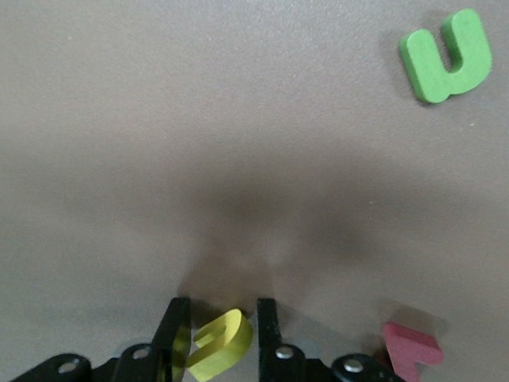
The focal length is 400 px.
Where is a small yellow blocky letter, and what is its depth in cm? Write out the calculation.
Position in the image: (223, 340)
Endpoints: (186, 367), (250, 324)
Apparent size = √((250 − 186)² + (367 − 324)²) = 77 px
Real size ≈ 2.7 cm
Distance = focal length × real size ÷ apparent size = 400 × 2.7 ÷ 77 = 14.0 cm
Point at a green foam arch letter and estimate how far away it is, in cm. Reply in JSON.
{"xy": [464, 35], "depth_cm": 12.2}
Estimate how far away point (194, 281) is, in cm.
15.4
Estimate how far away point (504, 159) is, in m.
0.135
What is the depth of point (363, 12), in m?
0.128
